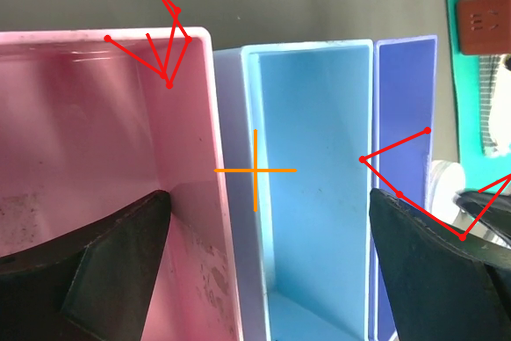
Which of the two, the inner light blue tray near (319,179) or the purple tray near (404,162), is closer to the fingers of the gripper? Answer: The inner light blue tray is closer.
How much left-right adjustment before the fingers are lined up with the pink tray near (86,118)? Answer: 7.7 cm left, approximately.
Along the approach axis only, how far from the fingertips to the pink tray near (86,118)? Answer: Close to 2.2 cm.
